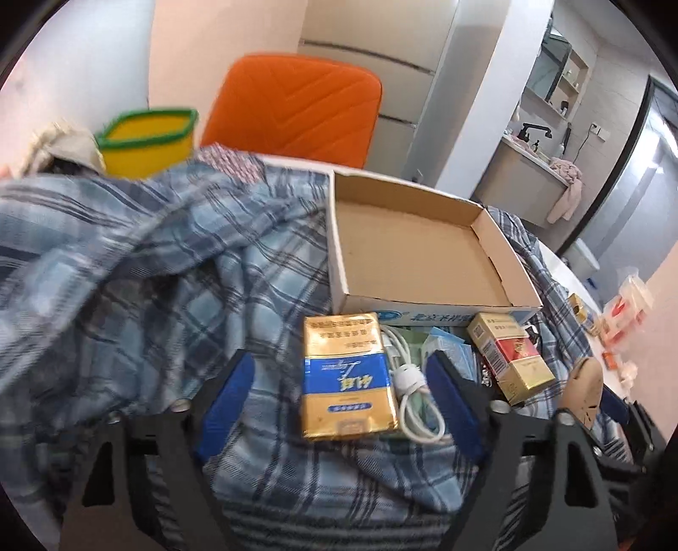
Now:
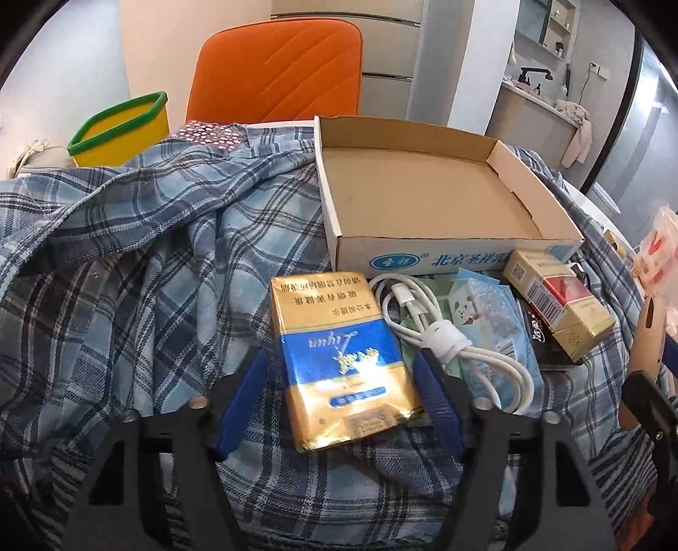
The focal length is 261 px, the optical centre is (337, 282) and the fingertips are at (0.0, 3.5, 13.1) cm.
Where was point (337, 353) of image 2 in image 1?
[341, 376]
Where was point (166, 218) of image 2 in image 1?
[201, 247]
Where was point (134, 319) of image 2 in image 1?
[161, 330]
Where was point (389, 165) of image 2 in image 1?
[388, 224]
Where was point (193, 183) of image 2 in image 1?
[221, 215]
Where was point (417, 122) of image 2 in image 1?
[416, 187]
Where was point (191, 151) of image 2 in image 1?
[217, 179]
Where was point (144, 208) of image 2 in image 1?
[181, 234]
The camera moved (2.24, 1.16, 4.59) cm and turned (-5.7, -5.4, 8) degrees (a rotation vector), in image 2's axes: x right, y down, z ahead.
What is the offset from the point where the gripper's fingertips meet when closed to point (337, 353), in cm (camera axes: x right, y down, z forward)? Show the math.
In image 1: (341, 376)
Lens distortion: small
Without the rotation = (341, 376) rotated by (5.7, 5.4, -8) degrees = (376, 345)
Shift in x = 376 - 337 = 39 px
Pixels from centre = 376 - 337 = 39 px
Depth = (focal length · move right - pixels from centre · move ahead) / shift = (261 · 2.24 - 39 · 4.59) / 39 = (584.64 - 179.01) / 39 = 405.63 / 39 = 10.4 cm
Right of the camera = (x - centre x) · depth / focal length = (337 - 337) · 10.4 / 261 = 0.0 cm
Down from the camera = (y - centre y) · depth / focal length = (353 - 282) · 10.4 / 261 = 2.8 cm
Offset = (right, down, depth) - fingertips = (0.0, 2.8, 10.4) - (0.0, 3.5, 13.1) = (0.0, -0.7, -2.7) cm
Between the fingers? maybe
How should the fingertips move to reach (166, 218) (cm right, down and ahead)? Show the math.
In image 1: (201, 247)
Lens distortion: too large to triangulate
Estimated depth ≈ 14.4 cm
Right of the camera ≈ -11.5 cm
Down from the camera ≈ -4.3 cm
Offset = (right, down, depth) - fingertips = (-11.5, -4.3, 14.4) - (0.0, 3.5, 13.1) = (-11.5, -7.8, 1.3) cm
Between the fingers? no
